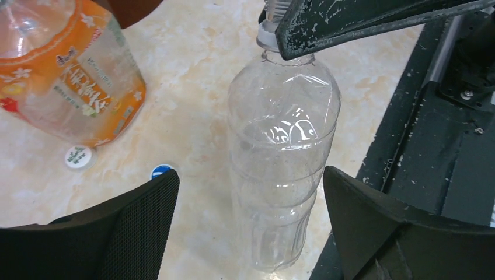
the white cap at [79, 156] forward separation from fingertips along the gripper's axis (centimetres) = 8.7
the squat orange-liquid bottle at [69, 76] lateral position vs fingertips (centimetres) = left 15.3
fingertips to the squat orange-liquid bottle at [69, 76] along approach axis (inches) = 3.7
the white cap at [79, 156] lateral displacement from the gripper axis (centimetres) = left 19.6
